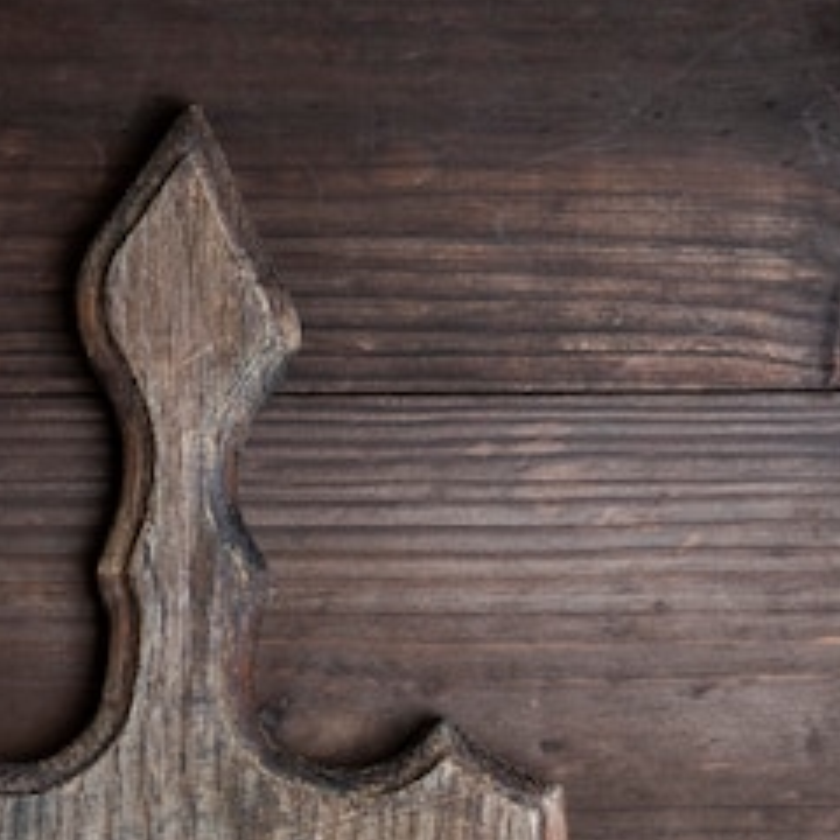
Query: Please, the length of the cutting board handle near x=183, y=439 (cm)? Answer in a sentence.
Result: The longest side of the cutting board handle near x=183, y=439 is approximately 13.5 cm.
Query: How far off is the cutting board handle near x=183, y=439 from whoever took this picture (cm)? Answer in a sentence.
Result: The depth at the cutting board handle near x=183, y=439 is 76.0 cm.
